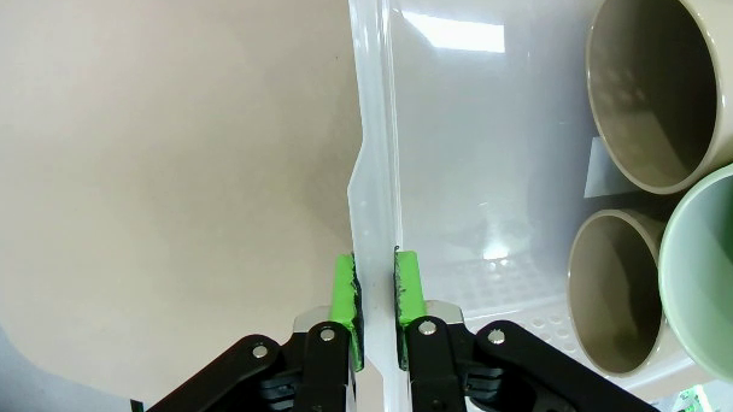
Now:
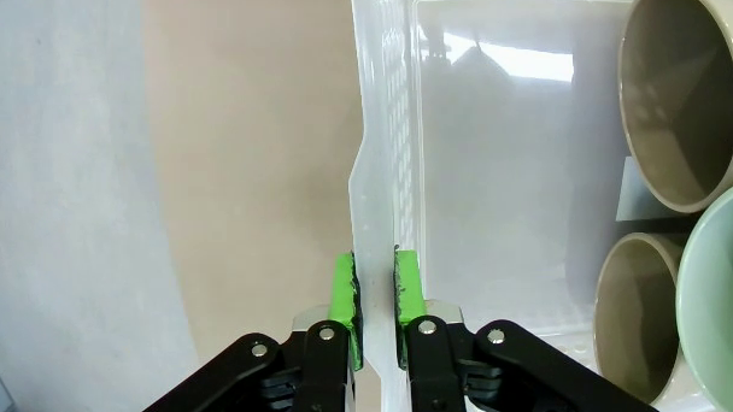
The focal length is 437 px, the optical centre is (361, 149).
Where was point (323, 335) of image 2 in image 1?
on the gripper
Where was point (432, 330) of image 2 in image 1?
on the gripper
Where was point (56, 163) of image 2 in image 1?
out of view
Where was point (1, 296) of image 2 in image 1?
out of view
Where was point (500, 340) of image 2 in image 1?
on the gripper
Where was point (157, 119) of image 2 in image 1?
out of view
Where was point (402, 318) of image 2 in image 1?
on the gripper
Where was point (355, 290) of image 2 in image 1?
on the gripper
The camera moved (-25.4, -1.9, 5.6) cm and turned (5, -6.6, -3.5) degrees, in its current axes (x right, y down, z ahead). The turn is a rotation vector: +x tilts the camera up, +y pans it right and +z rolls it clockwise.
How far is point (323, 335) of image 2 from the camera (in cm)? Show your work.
In image 1: it moves with the camera, so can't triangulate
Estimated depth ≈ 10.0 cm
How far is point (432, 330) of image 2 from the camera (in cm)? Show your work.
In image 1: it moves with the camera, so can't triangulate
Estimated depth ≈ 10.2 cm
